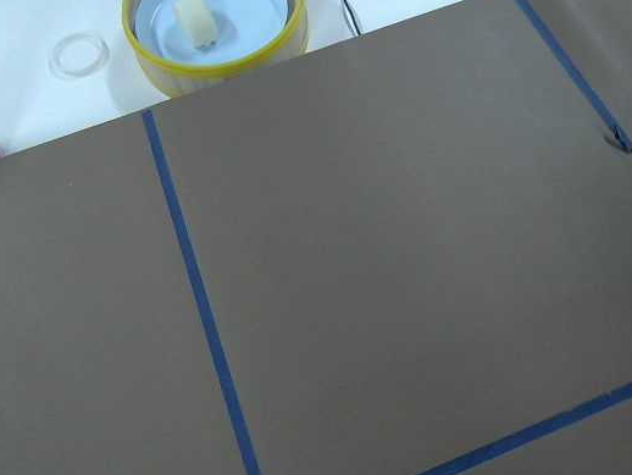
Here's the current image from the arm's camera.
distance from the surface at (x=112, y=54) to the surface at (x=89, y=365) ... 34 cm
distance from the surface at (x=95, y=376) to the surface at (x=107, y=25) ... 39 cm
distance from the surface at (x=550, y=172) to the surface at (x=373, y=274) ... 19 cm
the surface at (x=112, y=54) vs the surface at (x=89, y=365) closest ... the surface at (x=89, y=365)
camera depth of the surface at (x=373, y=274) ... 47 cm
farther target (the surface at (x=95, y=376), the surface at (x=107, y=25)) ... the surface at (x=107, y=25)
